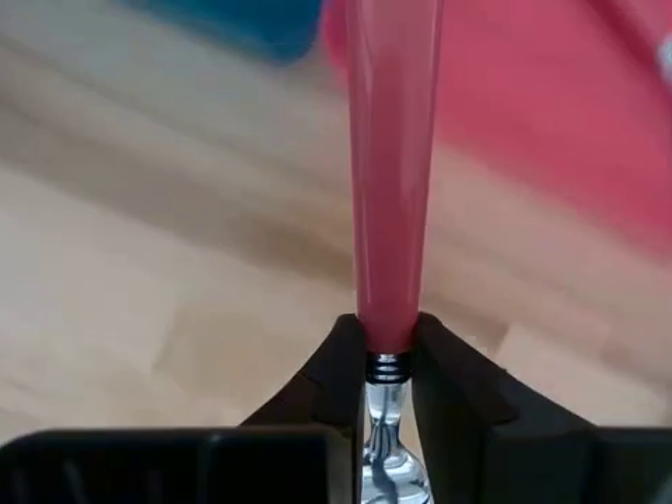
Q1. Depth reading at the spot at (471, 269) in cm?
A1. 21.6 centimetres

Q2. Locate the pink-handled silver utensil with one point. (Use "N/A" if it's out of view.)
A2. (392, 167)

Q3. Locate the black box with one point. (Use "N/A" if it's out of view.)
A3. N/A

